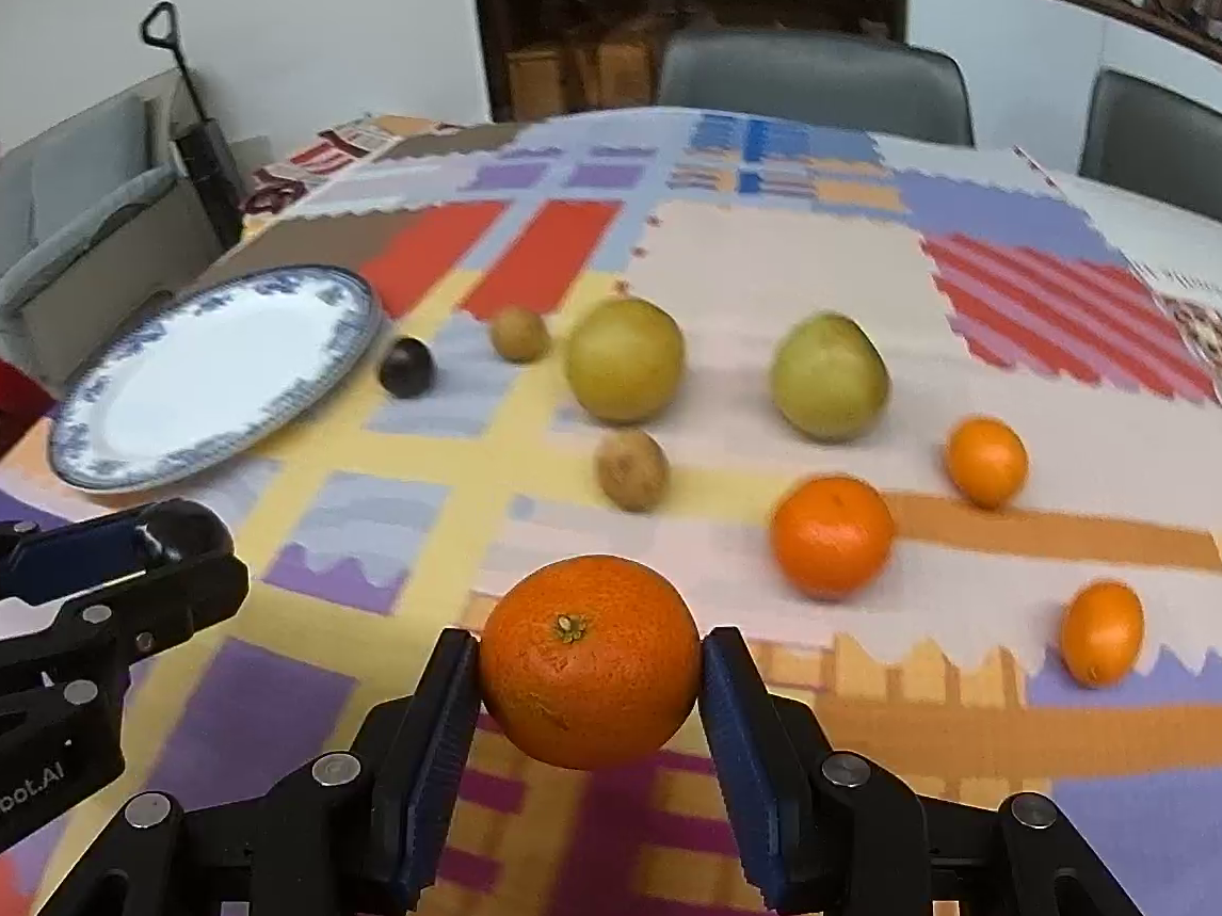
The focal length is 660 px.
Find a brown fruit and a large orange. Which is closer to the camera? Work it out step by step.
Brown fruit: at (632, 468), depth ≈ 22.7 cm
Large orange: at (590, 660), depth ≈ 10.3 cm
Comparison: 10.3 < 22.7
Closer to the camera: large orange
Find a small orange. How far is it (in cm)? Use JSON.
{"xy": [986, 463], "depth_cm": 21.0}
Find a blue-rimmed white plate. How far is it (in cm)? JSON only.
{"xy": [153, 439], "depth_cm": 29.4}
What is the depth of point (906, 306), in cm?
33.0
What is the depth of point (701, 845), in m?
0.151
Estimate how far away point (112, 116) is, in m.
1.528
